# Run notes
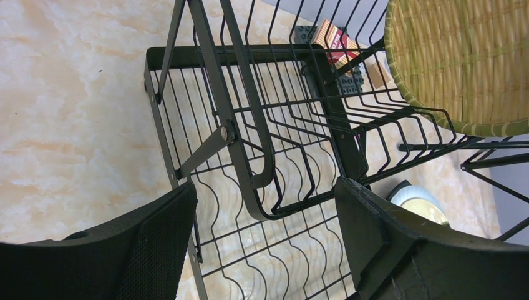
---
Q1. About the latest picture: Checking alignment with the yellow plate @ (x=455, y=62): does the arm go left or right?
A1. right

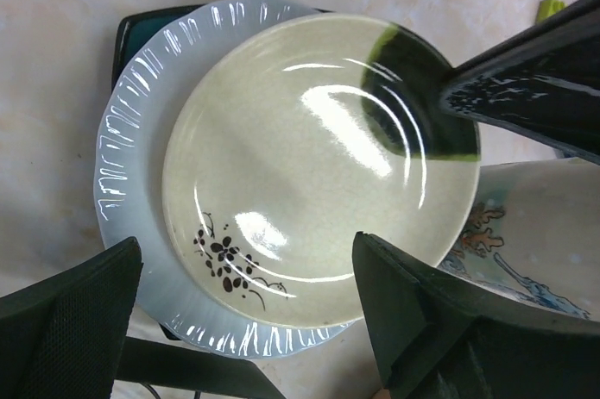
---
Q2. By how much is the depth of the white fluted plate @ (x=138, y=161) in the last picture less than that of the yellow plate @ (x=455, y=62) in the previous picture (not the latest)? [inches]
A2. 2.6

